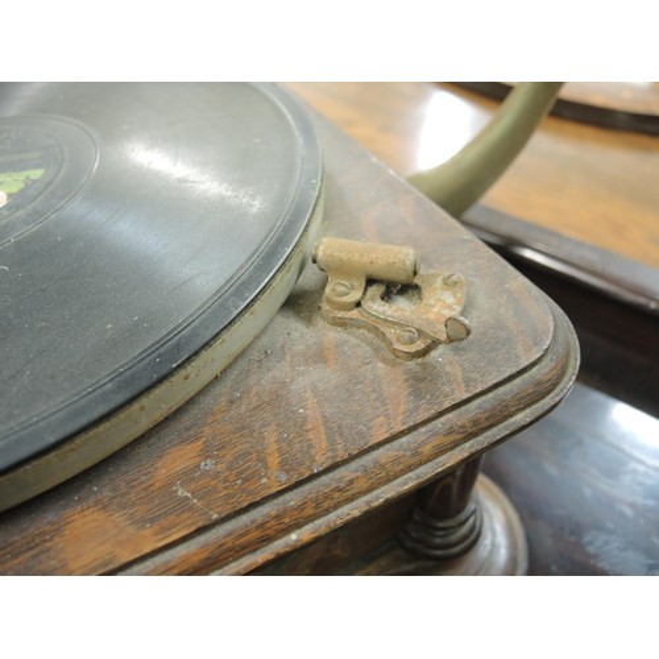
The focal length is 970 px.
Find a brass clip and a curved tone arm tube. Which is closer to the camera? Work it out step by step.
Brass clip: pixel (390, 295), depth ≈ 33.2 cm
Curved tone arm tube: pixel (488, 149), depth ≈ 44.0 cm
Compare the depths: 33.2 < 44.0
Closer: brass clip
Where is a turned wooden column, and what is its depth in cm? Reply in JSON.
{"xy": [446, 515], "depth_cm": 38.7}
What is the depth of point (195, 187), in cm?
34.9
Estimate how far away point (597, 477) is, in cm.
45.7
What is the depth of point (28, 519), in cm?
28.5
